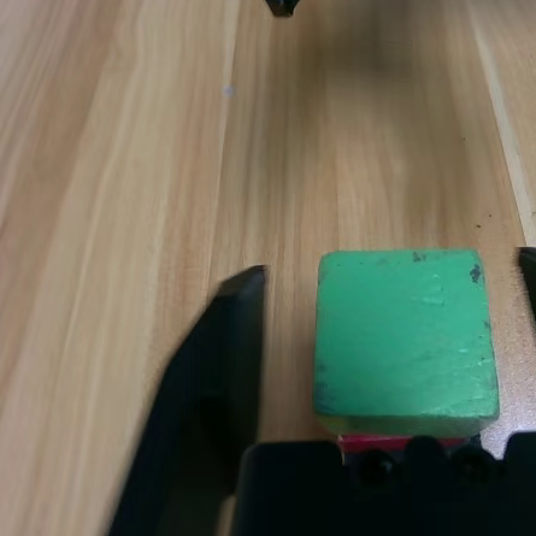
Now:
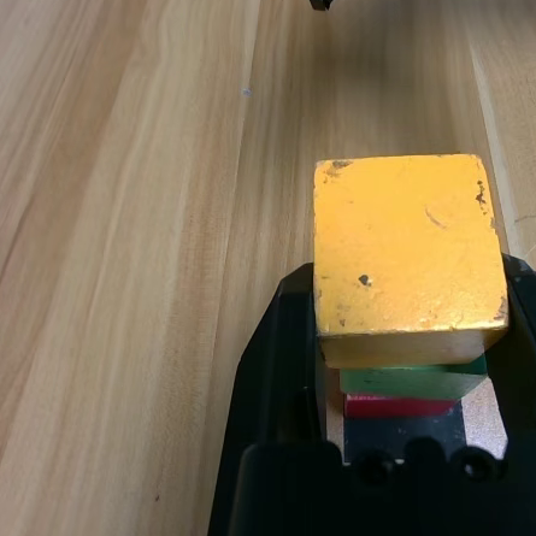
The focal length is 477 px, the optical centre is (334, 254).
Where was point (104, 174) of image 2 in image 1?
[79, 191]
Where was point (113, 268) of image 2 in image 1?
[90, 293]
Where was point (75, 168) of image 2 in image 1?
[48, 186]
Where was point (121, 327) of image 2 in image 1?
[98, 358]
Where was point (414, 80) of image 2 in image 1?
[412, 62]
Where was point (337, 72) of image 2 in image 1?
[327, 61]
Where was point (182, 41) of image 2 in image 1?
[159, 42]
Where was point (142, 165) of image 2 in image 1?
[119, 179]
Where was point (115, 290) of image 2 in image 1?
[91, 318]
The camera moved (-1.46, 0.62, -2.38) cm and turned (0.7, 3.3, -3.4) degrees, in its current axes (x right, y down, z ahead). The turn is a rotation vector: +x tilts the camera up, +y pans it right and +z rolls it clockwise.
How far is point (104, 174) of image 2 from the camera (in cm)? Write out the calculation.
Same point in image 1: (79, 191)
Lens distortion: small
Without the rotation = (79, 191) rotated by (-0.7, -3.3, 3.4) degrees = (47, 179)
Shift in x = 47 - 104 = -57 px
Pixels from centre = 47 - 334 = -287 px
Depth = (focal length * move right - pixels from centre * move ahead) / shift = (477 * (-1.46) - (-287) * (-2.38)) / (-57) = (-696.42 - 683.06) / (-57) = -1379.48 / (-57) = 24.2 cm
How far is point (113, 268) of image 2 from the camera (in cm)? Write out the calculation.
Same point in image 1: (90, 293)
Lens distortion: small
Without the rotation = (90, 293) rotated by (-0.7, -3.3, 3.4) degrees = (52, 284)
Shift in x = 52 - 113 = -61 px
Pixels from centre = 52 - 334 = -282 px
Depth = (focal length * move right - pixels from centre * move ahead) / shift = (477 * (-1.46) - (-282) * (-2.38)) / (-61) = (-696.42 - 671.16) / (-61) = -1367.58 / (-61) = 22.4 cm
